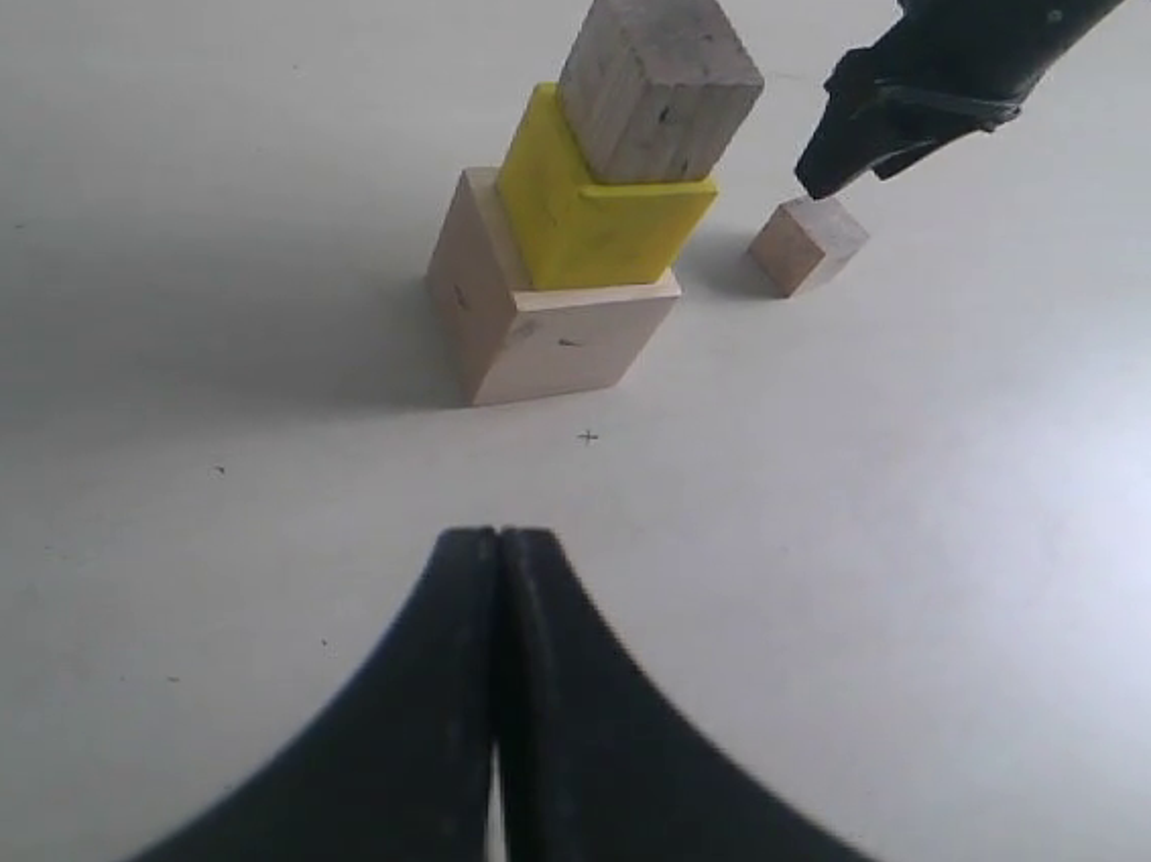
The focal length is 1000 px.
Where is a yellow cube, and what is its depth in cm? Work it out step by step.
Pixel: (588, 234)
Opposite edges: (505, 162), (672, 263)
Apparent span = √((672 - 505)² + (263 - 162)²) = 195 px
Real span ≈ 8.2 cm
Distance = focal length · real span / apparent span = 1000 · 8.2 / 195 = 42.1 cm
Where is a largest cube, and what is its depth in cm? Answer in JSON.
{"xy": [525, 342], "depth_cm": 42.7}
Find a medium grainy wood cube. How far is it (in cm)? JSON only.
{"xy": [659, 82], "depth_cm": 33.6}
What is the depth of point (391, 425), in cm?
44.8
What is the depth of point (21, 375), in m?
0.416
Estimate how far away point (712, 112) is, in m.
0.356
